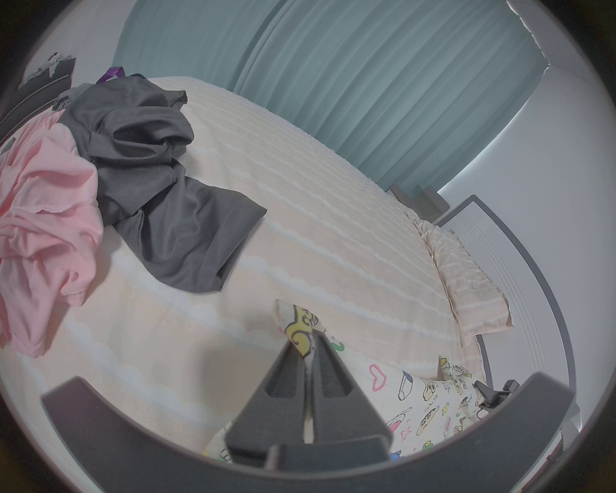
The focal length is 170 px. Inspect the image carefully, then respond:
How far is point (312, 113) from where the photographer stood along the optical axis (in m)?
0.92

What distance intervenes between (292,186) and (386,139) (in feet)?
3.58

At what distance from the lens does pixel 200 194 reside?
18.5 centimetres

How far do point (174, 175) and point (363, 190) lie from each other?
64.1 centimetres

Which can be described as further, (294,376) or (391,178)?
(391,178)

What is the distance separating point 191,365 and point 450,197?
1.66 metres

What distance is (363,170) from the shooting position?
1182 mm

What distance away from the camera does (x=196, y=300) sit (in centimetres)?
12.7

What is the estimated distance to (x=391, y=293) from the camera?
30.5 centimetres

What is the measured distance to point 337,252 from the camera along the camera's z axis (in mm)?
286

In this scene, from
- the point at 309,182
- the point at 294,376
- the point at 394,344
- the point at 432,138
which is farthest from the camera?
the point at 432,138

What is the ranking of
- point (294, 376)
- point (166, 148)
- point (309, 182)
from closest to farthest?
point (294, 376) < point (166, 148) < point (309, 182)

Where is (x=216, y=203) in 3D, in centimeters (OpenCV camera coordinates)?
(-10.0, -4.8, 16.8)

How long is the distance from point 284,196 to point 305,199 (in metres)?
0.05

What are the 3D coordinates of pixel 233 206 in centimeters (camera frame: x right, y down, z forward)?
(-8.2, -4.5, 17.4)

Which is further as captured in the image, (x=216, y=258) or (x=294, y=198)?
(x=294, y=198)

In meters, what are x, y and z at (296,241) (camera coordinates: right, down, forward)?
(-0.016, -0.008, 0.245)

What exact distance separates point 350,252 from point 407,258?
283 mm

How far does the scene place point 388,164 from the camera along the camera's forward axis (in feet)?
3.70

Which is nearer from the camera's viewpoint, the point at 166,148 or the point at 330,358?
the point at 330,358

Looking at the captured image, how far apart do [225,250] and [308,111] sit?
1.18 meters

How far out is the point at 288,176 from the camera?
1.188 ft

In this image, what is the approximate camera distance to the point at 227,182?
0.24 meters
